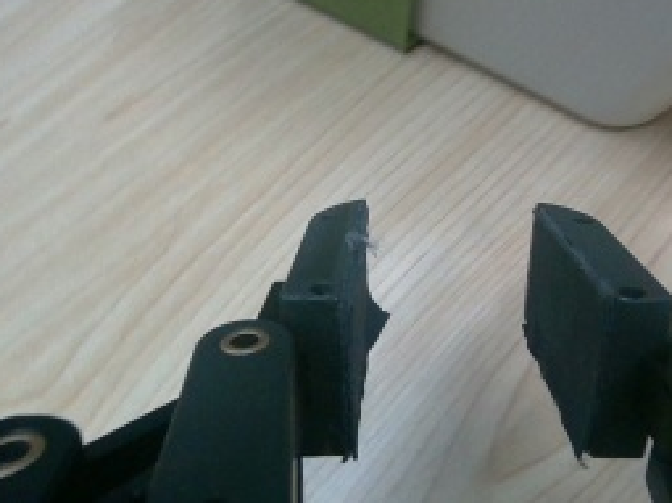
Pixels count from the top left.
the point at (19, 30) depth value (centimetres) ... 35.1
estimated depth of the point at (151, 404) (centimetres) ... 17.9
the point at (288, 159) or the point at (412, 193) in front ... point at (412, 193)
